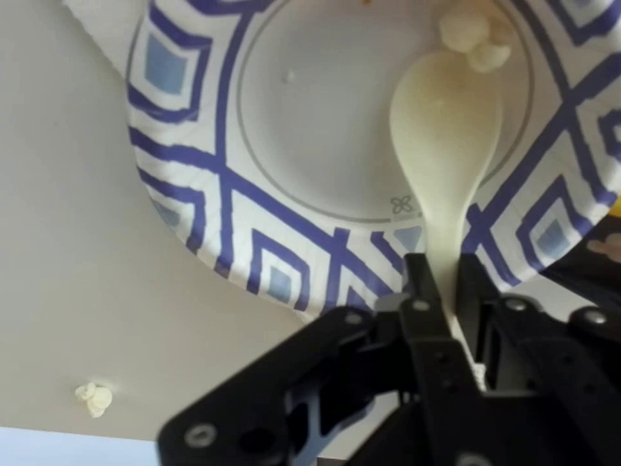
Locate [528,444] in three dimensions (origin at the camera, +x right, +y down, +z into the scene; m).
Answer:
(0.038, 0.037, 0.080)

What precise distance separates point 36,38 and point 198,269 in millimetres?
113

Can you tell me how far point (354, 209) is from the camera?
195mm

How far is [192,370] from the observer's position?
0.299 m

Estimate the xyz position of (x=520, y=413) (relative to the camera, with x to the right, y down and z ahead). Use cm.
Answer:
(4.0, 3.4, 8.7)

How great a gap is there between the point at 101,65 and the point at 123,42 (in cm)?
1.3

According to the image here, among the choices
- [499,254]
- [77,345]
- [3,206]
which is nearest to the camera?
[499,254]

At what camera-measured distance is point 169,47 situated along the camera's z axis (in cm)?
13.8

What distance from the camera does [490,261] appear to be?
0.178 meters

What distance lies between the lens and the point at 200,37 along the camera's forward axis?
0.460 ft

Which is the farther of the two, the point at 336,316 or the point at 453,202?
the point at 453,202

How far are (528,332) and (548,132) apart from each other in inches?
3.14

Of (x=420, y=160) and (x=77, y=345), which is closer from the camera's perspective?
(x=420, y=160)

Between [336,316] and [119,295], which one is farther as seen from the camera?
[119,295]

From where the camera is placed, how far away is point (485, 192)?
0.177m

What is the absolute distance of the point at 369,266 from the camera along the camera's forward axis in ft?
0.632

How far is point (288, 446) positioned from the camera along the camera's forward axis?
0.287 ft

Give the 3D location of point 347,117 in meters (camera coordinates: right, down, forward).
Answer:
(0.014, -0.043, 0.176)

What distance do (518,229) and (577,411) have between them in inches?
4.10

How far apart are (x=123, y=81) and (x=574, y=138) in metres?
0.150

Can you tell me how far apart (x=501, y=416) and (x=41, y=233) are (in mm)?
204

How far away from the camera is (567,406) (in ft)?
0.261

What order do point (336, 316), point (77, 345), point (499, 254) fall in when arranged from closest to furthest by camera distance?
point (336, 316) < point (499, 254) < point (77, 345)
